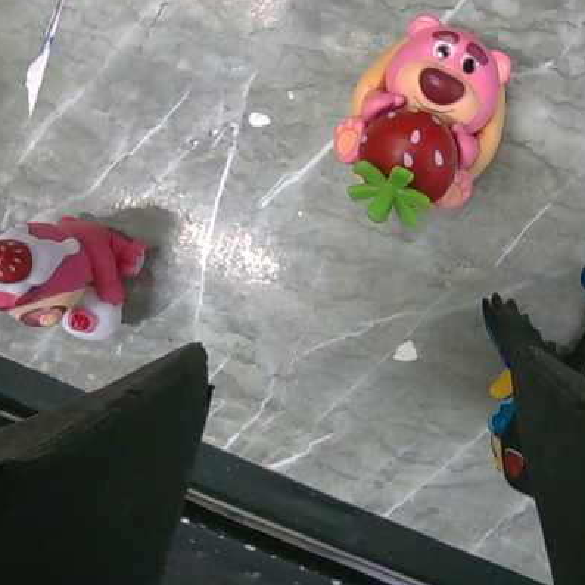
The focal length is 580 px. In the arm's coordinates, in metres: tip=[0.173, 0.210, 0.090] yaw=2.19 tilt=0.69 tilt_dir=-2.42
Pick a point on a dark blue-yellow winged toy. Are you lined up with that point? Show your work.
Dark blue-yellow winged toy: at (510, 329)
Where the gripper would land if it went straight down: (385, 296)
Offset right in the picture: about 0.045 m
Offset up in the picture: about -0.004 m
Picture right, in the arm's axes = (cos(yaw), sin(yaw)) = (cos(2.19), sin(2.19)) = (-0.580, 0.814)
Picture up, in the arm's axes = (-sin(yaw), cos(yaw)) = (-0.814, -0.580)
Move = offset right * picture right + offset up * picture up = 0.045 * (-0.580, 0.814) + (-0.004) * (-0.814, -0.580) = (-0.023, 0.039) m
Target = tip + move = (0.173, 0.210) + (-0.023, 0.039) = (0.150, 0.249) m
Distance to move = sqrt((-0.023)^2 + 0.039^2) = 0.045 m
Lined up (within 0.02 m)? 0.045 >= 0.02, so no
